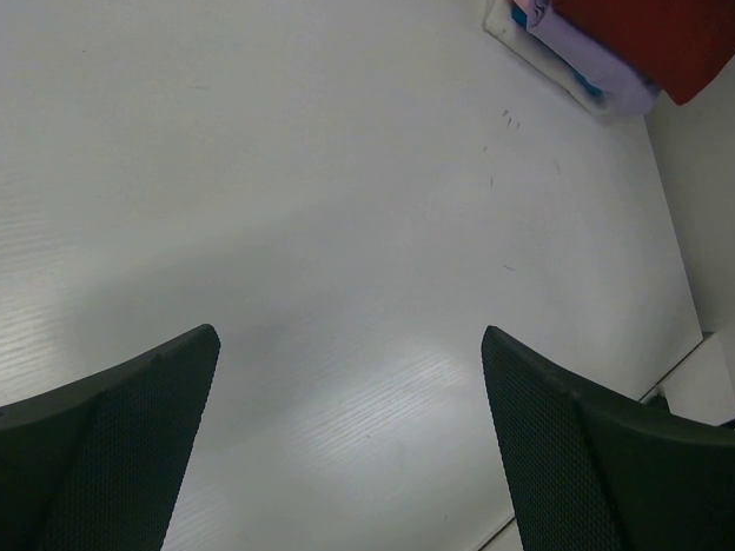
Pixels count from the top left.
What's the as-the-crow-flies distance from the lavender shirt at pixel column 583, row 59 to the red shirt at pixel column 648, row 30?
1. 6.4cm
2. 3.0cm
1. 6.4cm
What's the as-the-crow-flies distance from the surface at column 621, row 419 to the surface at column 280, row 83?
1. 55.0cm
2. 38.1cm
2. 38.1cm
What's the as-the-crow-flies distance from the surface at column 209, row 277 to the surface at column 133, row 540?
1. 39.0cm
2. 12.1cm
3. 26.4cm
4. 17.9cm
3. 26.4cm
What's the as-the-crow-flies distance from the surface at column 247, row 317 to the surface at column 570, row 147?
1. 46.1cm
2. 69.4cm
1. 46.1cm
Check if the surface at column 570, row 147 is closer to camera than the red shirt at pixel column 648, row 30.
1. No
2. Yes
1. No
What's the camera depth reading for the lavender shirt at pixel column 583, row 59?
1. 51.6cm
2. 24.1cm
1. 51.6cm
What distance separates the surface at column 621, row 419 from the camera?
1. 7.6cm
2. 16.1cm
1. 7.6cm
